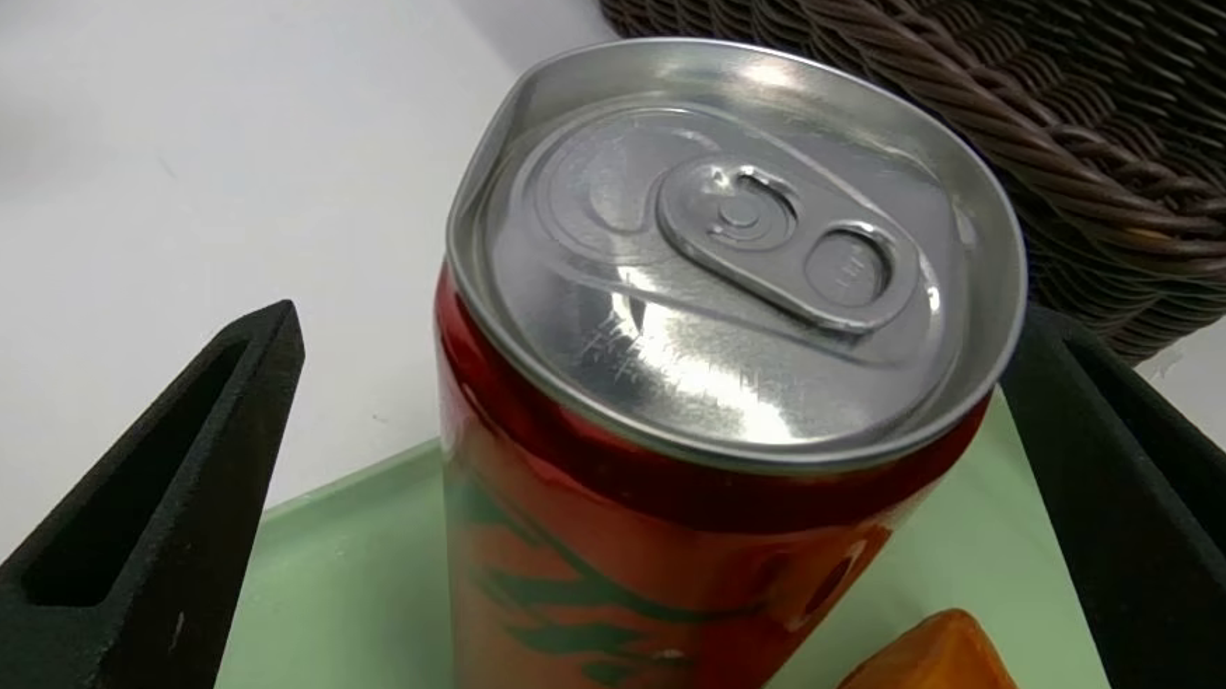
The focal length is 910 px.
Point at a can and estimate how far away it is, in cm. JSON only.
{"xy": [730, 297], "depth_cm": 8.0}
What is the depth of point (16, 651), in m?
0.068
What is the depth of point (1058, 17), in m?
0.340
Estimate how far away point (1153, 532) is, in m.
0.084
